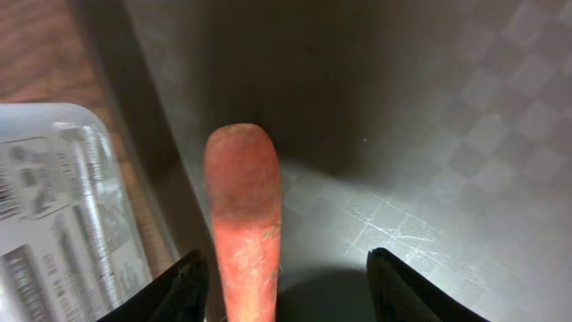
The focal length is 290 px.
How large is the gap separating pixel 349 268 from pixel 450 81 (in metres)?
0.091

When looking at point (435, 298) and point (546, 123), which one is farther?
point (546, 123)

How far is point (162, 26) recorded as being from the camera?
0.123 m

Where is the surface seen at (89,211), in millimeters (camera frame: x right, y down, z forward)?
(-80, 20, 117)

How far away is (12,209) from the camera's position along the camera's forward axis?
88 millimetres

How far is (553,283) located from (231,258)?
13.8cm

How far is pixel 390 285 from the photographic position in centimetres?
7.6

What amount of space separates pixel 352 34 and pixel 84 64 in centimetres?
12.2

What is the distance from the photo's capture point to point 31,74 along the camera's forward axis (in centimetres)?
13.9

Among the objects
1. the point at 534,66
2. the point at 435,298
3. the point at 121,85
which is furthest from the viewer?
the point at 121,85

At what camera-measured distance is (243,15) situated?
11.7 centimetres

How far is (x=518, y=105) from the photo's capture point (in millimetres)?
110

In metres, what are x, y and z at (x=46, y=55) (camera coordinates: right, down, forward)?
(-0.114, -0.050, 0.136)

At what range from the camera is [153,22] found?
12.3 cm

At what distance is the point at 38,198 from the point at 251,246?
7.5 cm

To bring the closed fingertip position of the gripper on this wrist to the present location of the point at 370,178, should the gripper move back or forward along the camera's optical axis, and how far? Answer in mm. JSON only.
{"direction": "forward", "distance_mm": 30}

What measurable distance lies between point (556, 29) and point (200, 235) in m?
0.168

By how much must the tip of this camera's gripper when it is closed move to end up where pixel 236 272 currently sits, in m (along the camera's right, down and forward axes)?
(-0.020, 0.012, 0.023)

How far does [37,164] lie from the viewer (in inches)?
3.86

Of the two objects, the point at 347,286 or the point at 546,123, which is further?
the point at 347,286

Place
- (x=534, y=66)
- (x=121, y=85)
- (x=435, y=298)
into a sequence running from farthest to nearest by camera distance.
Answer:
(x=121, y=85) > (x=534, y=66) > (x=435, y=298)

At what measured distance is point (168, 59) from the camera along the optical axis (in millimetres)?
126

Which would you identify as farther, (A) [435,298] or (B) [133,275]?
(B) [133,275]

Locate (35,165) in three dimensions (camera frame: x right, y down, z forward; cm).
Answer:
(-8.6, 0.1, 9.8)

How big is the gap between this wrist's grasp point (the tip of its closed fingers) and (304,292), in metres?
0.058

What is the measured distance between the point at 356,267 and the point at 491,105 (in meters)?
0.089

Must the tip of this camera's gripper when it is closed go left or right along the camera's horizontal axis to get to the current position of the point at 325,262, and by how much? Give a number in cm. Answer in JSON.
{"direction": "right", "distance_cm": 1.9}
